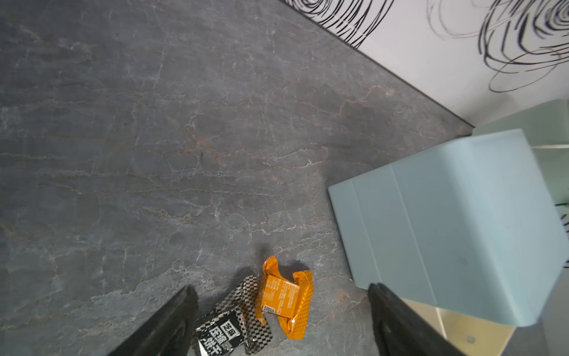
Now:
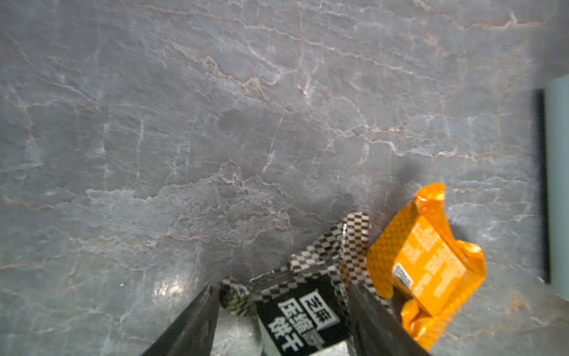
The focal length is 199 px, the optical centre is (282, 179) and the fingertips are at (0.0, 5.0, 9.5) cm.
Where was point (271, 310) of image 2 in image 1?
[205, 334]
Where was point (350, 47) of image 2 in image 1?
[236, 189]
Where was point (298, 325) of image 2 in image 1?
[219, 340]
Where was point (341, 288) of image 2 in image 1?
[241, 316]
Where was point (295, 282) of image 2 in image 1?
[218, 317]
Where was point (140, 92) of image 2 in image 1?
[123, 235]
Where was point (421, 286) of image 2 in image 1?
[280, 308]
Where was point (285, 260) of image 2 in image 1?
[213, 307]
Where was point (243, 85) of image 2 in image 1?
[182, 219]
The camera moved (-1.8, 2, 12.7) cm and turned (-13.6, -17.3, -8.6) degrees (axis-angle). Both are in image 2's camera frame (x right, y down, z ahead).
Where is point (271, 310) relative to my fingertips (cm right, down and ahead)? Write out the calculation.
In image 1: (205, 334)
Lens distortion: small, but non-square pixels can throw off triangulation
Depth ~ 8.6 cm
Right of the camera ~ -0.5 cm
Down from the camera ~ 5.3 cm
Offset = (right, down, depth) - fingertips = (-0.5, 5.3, 8.6) - (0.0, 5.0, 9.5) = (-0.5, 0.3, -0.9) cm
Would the fingertips close on that exact spot? yes
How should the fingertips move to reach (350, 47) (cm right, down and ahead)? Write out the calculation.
In image 1: (236, 189)
Lens distortion: small, but non-square pixels can throw off triangulation
Depth ~ 11.1 cm
Right of the camera ~ 3.8 cm
Down from the camera ~ -6.9 cm
Offset = (right, down, depth) - fingertips = (3.8, -6.9, 11.1) - (0.0, 5.0, 9.5) = (3.8, -11.9, 1.6) cm
Would the fingertips close on that exact spot? no
